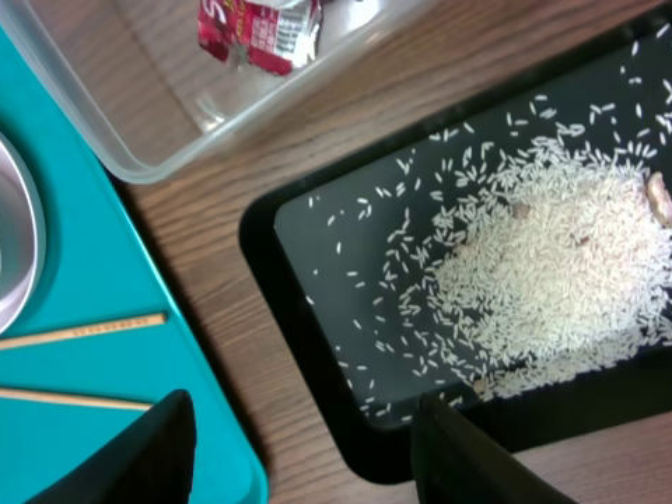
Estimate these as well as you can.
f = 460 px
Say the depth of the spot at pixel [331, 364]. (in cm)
29.8 centimetres.
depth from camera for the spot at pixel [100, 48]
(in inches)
I'd say 10.8 inches.
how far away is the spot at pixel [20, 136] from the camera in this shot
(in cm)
Close to 29.1 centimetres.
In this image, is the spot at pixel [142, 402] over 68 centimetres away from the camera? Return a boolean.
False
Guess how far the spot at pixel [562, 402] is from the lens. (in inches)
Maybe 10.9 inches.
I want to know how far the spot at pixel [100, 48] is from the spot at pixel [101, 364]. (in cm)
Best guess: 21.9 centimetres.
